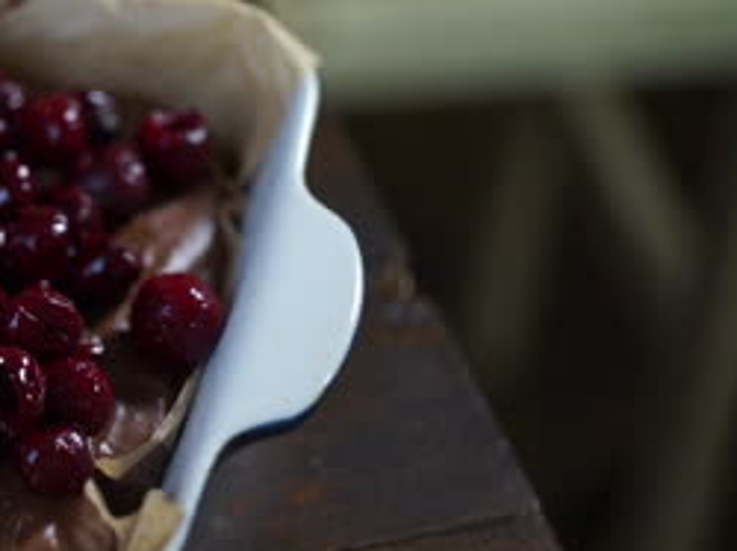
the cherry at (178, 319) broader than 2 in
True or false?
false
